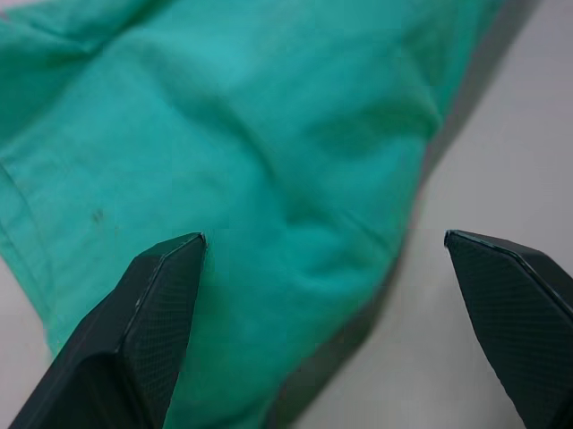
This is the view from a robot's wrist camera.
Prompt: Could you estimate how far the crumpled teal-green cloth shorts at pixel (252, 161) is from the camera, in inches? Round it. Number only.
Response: 4

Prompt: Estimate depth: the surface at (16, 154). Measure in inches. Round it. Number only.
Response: 6

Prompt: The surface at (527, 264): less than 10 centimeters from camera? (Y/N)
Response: Y

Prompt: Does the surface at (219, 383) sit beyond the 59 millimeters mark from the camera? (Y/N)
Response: Y

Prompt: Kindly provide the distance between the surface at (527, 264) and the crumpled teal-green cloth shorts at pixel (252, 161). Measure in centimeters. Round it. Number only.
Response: 7

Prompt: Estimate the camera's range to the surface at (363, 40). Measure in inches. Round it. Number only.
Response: 4

